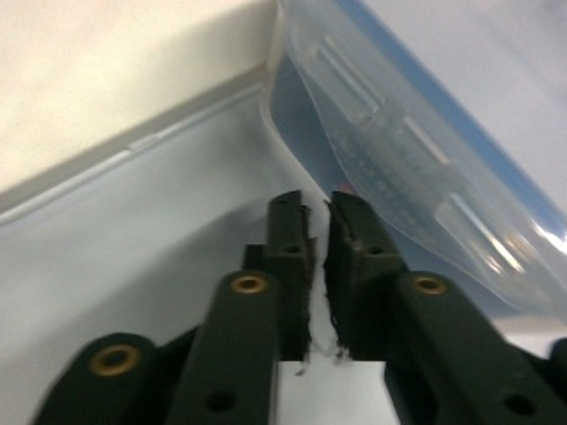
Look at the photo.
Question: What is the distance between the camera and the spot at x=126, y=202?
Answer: The spot at x=126, y=202 sits 4.9 in from the camera.

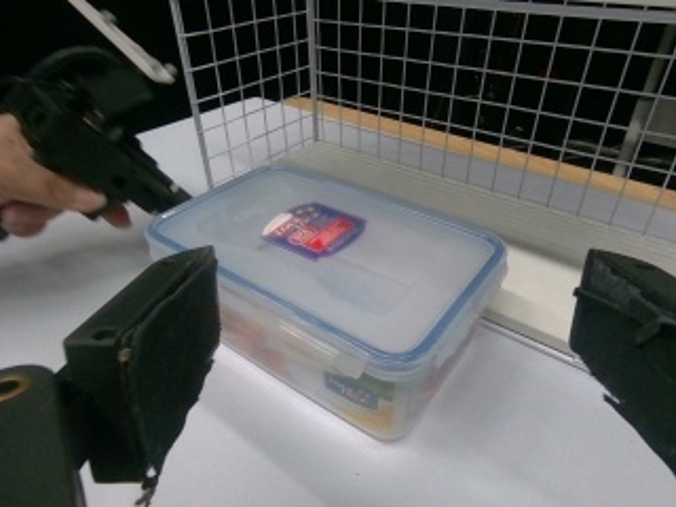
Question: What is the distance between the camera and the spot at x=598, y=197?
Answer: The spot at x=598, y=197 sits 16.8 in from the camera.

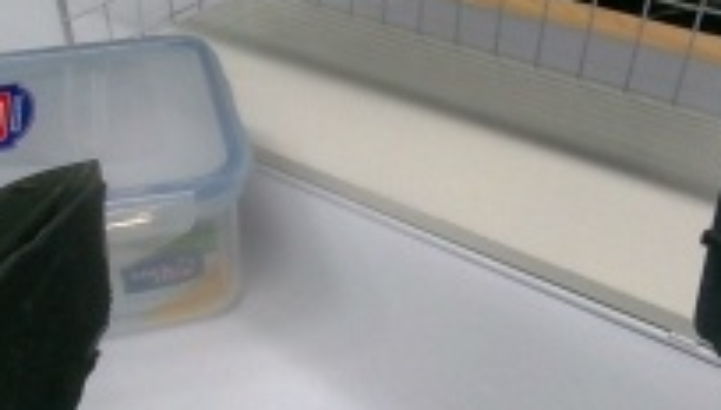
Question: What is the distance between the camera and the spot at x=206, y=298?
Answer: The spot at x=206, y=298 sits 11.1 in from the camera.

